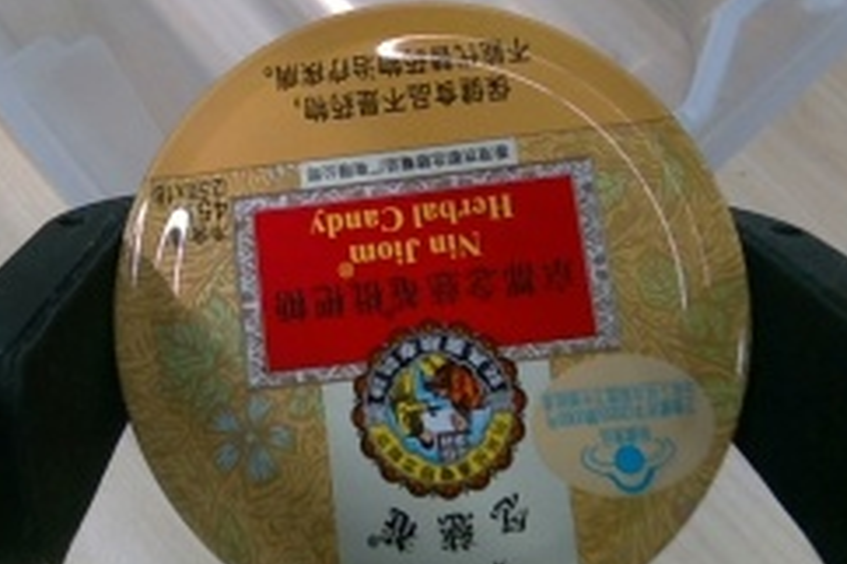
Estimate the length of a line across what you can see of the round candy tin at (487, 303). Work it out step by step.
Physical size ≈ 6.5 cm
Endpoints: (120, 303), (747, 303)
Size in the image = 747 - 120 = 627 px
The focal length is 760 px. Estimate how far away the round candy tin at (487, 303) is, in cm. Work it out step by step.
Depth = focal length * physical size / size in the image = 760 * 6.5 / 627 = 7.9 cm
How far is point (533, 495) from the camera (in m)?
0.07
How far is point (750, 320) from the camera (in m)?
0.08
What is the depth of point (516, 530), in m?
0.07
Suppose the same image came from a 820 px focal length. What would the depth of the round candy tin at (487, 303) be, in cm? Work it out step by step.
Depth = focal length * physical size / size in the image = 820 * 6.5 / 627 = 8.5 cm
